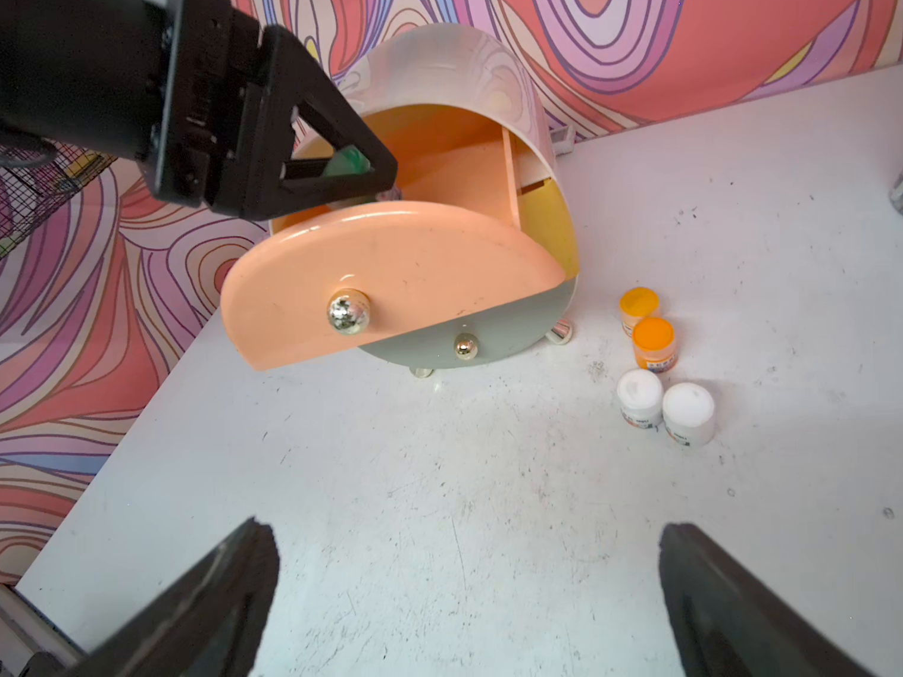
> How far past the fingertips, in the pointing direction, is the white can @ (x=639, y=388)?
19.0cm
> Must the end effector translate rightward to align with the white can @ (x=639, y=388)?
yes
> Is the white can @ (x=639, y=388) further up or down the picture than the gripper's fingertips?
up
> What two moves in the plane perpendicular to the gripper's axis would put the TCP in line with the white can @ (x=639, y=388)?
right: 12.4cm; down: 9.3cm
